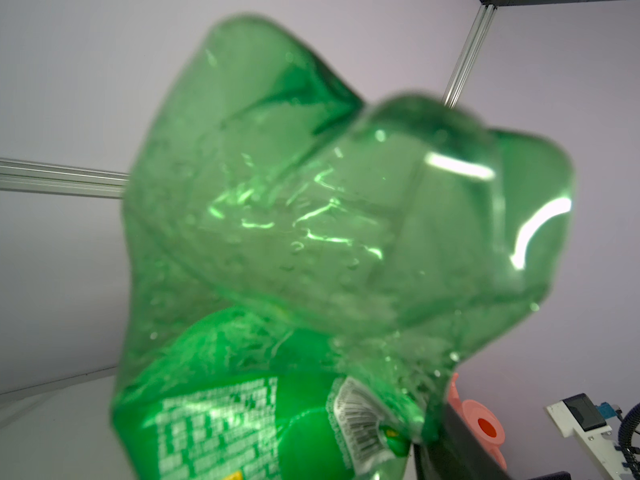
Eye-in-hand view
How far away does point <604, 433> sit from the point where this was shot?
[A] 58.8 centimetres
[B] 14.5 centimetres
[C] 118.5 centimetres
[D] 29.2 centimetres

[D]

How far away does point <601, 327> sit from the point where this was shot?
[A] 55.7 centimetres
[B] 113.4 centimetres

[A]

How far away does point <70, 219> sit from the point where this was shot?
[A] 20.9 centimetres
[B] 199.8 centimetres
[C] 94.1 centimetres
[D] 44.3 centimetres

[D]

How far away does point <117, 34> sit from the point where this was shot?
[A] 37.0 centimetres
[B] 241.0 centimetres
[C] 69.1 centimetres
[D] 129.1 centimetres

[A]

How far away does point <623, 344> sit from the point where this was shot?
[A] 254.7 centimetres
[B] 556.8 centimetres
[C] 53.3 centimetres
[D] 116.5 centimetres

[C]

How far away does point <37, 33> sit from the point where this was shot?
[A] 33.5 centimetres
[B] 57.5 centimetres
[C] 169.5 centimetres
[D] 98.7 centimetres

[A]

